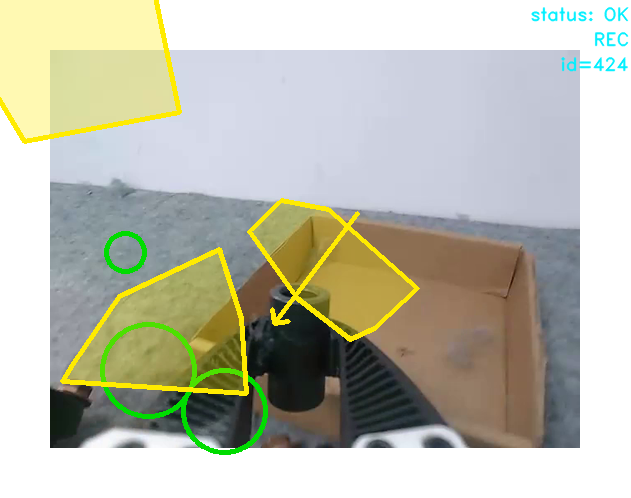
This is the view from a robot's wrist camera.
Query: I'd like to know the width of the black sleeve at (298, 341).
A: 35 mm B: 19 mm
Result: B
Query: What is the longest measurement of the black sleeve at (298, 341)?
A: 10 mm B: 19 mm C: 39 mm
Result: C
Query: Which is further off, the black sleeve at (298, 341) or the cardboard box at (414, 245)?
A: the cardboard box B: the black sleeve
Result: A
